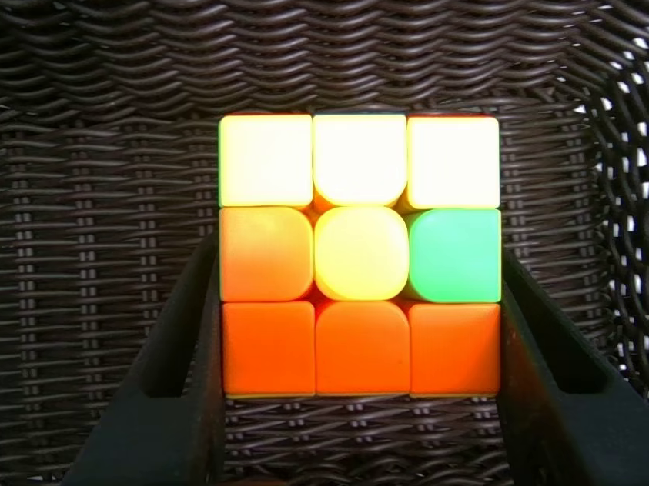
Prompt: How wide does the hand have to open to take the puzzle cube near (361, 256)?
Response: 2 cm

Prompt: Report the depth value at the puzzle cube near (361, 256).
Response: 11 cm

